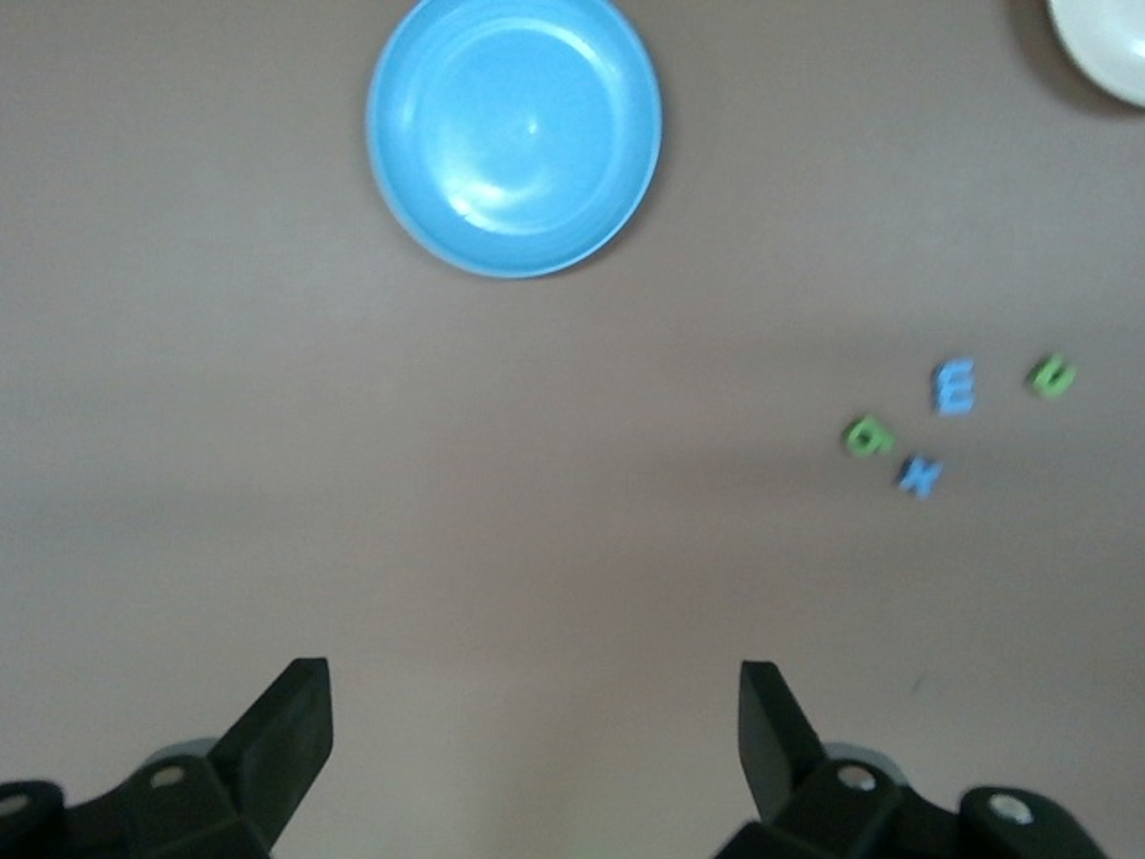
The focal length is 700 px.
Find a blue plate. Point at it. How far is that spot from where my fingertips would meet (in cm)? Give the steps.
Where the fingertips would meet: at (534, 699), depth ≈ 16.4 cm
Blue plate: at (514, 108), depth ≈ 48.6 cm
Ahead = object depth - fingertip depth = 48.6 - 16.4 = 32.2 cm
Right of the fingertips ≈ -3.5 cm
Down from the fingertips ≈ -29.4 cm
Total distance = sqrt(ahead^2 + right^2 + down^2) = sqrt(32.2^2 + (-3.5)^2 + (-29.4)^2) = 43.7 cm
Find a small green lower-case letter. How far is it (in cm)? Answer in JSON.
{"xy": [865, 437], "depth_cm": 53.0}
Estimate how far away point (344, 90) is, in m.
0.49
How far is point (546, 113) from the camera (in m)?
0.49
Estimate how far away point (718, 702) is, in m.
0.58
